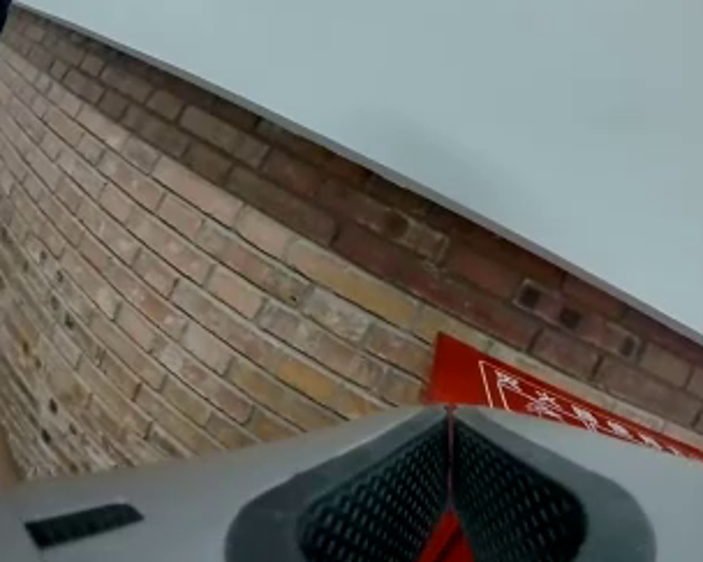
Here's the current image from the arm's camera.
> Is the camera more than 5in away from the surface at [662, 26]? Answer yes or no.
yes
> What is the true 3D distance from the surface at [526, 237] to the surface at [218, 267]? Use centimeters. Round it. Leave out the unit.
51
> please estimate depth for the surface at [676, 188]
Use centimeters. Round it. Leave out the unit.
30
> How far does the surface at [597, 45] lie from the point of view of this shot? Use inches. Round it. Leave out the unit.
13
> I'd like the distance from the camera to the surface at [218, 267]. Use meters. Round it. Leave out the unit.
0.64
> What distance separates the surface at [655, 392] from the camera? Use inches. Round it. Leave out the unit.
17
